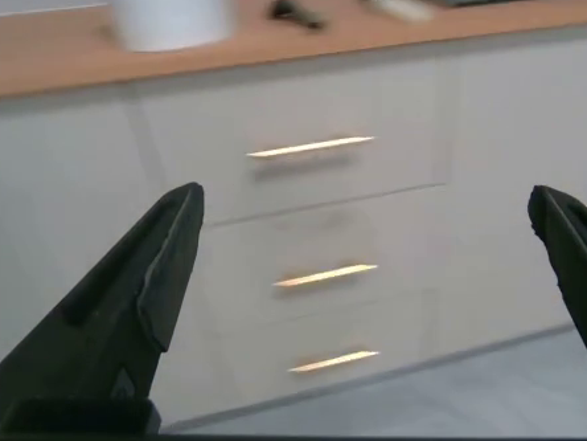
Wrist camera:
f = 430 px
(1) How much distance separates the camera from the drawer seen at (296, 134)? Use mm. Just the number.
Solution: 561
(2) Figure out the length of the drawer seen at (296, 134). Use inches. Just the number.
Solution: 14.3
